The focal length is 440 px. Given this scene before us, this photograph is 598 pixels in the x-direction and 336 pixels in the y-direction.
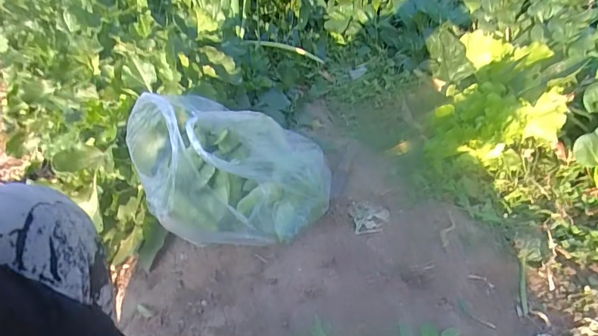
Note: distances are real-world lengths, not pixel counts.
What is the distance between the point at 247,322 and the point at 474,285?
349mm

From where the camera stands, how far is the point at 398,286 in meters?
0.658

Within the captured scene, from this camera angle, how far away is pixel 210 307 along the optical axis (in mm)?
692

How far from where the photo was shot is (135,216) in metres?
0.849

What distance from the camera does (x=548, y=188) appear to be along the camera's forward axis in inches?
33.97

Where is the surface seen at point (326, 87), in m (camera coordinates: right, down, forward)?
(0.087, -0.253, 1.364)

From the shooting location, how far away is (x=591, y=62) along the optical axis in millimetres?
1004

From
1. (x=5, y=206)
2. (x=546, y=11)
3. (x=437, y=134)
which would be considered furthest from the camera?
(x=546, y=11)

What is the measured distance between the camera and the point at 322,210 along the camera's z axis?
30.07 inches

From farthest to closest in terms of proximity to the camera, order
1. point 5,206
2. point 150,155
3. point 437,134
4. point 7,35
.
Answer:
point 7,35, point 437,134, point 150,155, point 5,206

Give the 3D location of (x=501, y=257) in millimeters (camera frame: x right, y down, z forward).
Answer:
(329, 146, 708)

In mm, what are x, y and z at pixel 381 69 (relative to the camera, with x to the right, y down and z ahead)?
(259, -309, 1363)

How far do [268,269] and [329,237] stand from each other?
119 millimetres

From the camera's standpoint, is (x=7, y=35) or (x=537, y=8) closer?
(x=537, y=8)

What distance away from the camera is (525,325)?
602mm

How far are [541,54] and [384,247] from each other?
67.9 centimetres

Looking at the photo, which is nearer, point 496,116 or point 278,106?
point 496,116

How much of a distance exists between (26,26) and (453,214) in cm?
139.0

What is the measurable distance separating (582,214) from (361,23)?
38.31 inches

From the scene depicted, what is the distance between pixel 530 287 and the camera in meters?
0.658

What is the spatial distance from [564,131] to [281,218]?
25.63 inches

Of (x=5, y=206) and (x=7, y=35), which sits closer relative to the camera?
(x=5, y=206)

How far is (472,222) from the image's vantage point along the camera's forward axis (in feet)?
2.573
